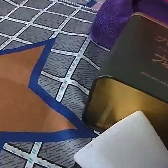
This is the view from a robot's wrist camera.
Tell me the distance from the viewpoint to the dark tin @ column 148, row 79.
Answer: That's 11.5 cm.
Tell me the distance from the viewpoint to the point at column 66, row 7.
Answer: That's 28.0 cm.
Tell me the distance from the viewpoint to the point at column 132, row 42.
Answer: That's 14.0 cm.
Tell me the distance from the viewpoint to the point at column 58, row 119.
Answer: That's 15.1 cm.
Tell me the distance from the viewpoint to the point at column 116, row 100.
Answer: That's 12.1 cm.
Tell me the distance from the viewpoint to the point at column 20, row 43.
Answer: That's 20.3 cm.
